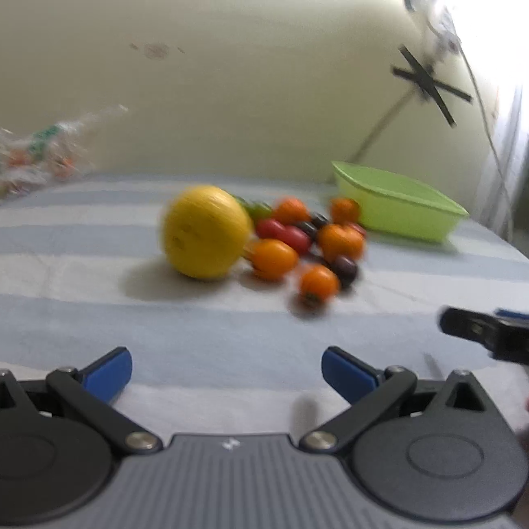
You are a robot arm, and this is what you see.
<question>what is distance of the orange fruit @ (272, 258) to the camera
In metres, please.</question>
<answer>Roughly 0.221 metres.</answer>
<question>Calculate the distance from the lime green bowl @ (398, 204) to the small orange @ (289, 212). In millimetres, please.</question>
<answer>Straight line: 136 millimetres.</answer>
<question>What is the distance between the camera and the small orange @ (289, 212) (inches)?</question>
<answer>The small orange @ (289, 212) sits about 10.9 inches away.</answer>
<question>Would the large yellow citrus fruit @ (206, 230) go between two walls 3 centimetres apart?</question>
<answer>no</answer>
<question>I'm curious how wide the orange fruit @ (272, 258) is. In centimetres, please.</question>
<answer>About 3.2 centimetres, judging by the image.</answer>
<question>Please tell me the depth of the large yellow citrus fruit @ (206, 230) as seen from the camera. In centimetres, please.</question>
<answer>I'd say 19.7 centimetres.</answer>
